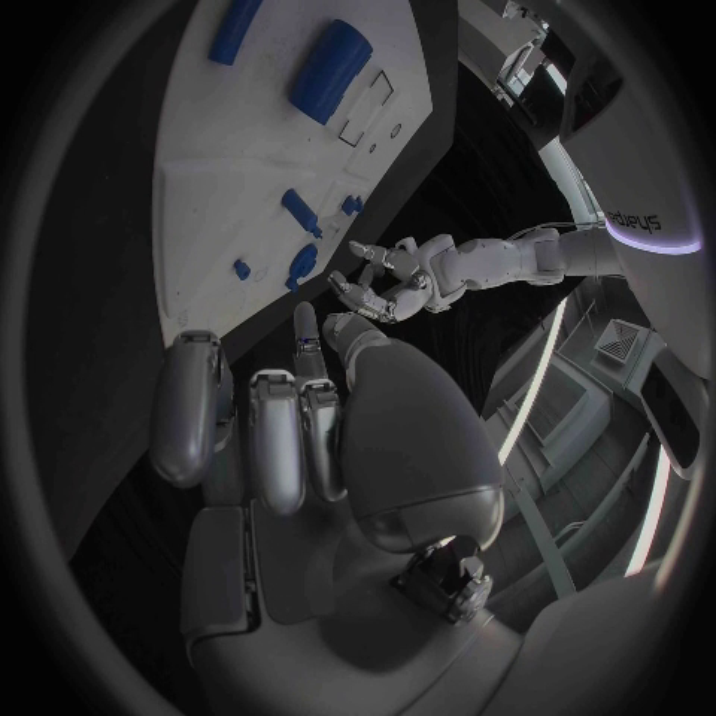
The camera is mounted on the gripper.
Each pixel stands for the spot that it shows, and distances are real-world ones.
(1) Now find how far the spot at (x=208, y=169) is from the spot at (x=461, y=308).
Solution: Just about 154.3 centimeters.
(2) How far is the spot at (x=461, y=308) from me, looking through this camera?
Solution: I'd say 133.3 centimeters.
(3) How long would a straight line from the spot at (x=504, y=209) to the spot at (x=509, y=378) be?
Solution: 251.0 centimeters
(4) Not the pixel distance, the real one: how far is the spot at (x=194, y=313) from the spot at (x=425, y=346)?
Solution: That's roughly 113.5 centimeters.
